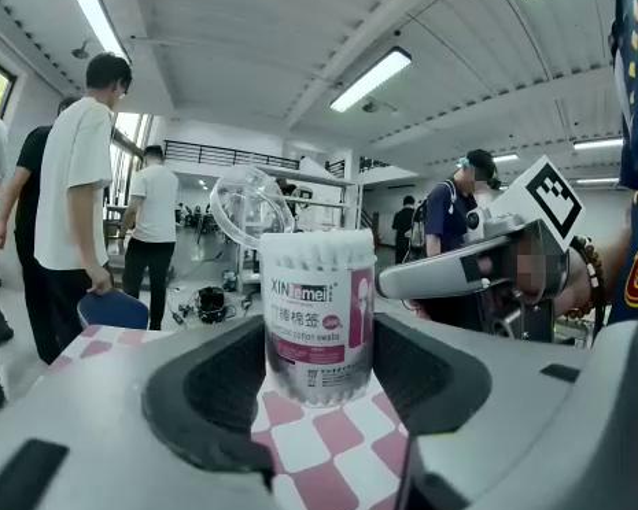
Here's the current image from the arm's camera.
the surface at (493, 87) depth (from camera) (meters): 1.528
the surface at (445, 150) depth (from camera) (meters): 3.748
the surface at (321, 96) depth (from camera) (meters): 2.421
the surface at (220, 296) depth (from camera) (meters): 2.282
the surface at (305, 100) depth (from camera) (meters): 2.409
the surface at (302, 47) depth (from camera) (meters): 1.475
